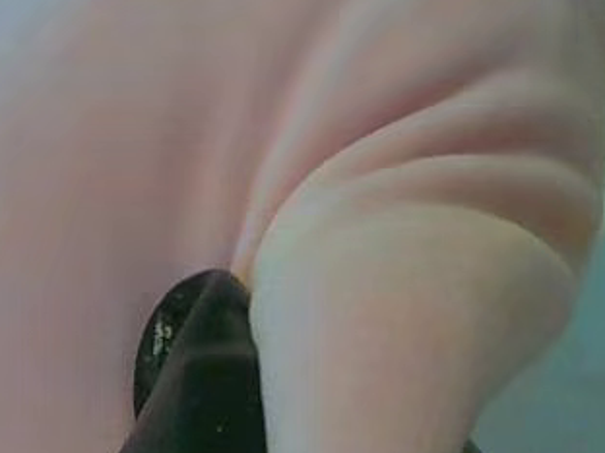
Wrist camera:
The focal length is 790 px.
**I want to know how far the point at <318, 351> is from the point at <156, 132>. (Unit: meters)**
0.061

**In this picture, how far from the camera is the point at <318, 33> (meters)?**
0.127

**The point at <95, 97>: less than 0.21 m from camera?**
Yes

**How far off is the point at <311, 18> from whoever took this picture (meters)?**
0.129

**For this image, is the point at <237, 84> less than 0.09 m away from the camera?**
No

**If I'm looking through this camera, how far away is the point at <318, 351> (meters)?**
0.066

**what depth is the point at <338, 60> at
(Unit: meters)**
0.122

